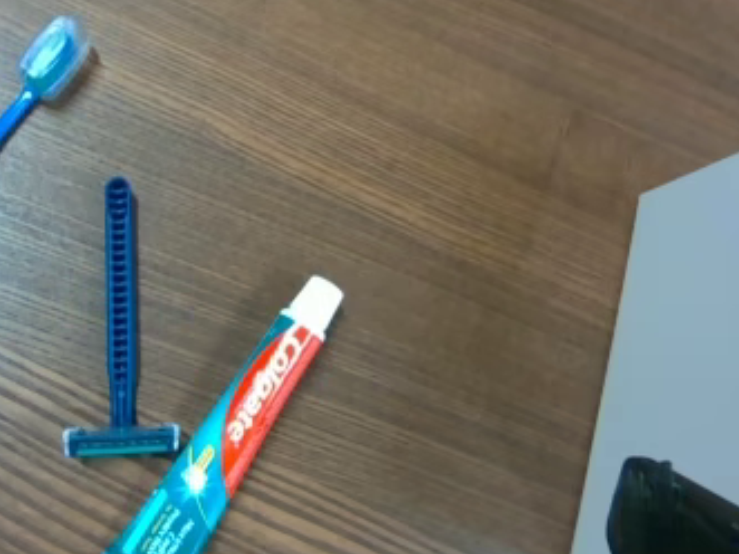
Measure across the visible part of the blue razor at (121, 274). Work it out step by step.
True span ≈ 11.5 cm
Edge pixels: (121, 177), (121, 454)
Span in the image = 454 − 177 = 277 px
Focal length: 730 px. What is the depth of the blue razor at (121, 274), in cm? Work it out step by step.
Depth = focal length × true span ÷ span in the image = 730 × 11.5 ÷ 277 = 30.3 cm
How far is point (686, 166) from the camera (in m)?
0.372
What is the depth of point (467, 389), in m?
0.322
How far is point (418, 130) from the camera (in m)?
0.350
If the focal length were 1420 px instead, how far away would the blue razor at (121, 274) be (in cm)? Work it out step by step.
Depth = focal length × true span ÷ span in the image = 1420 × 11.5 ÷ 277 = 59.0 cm
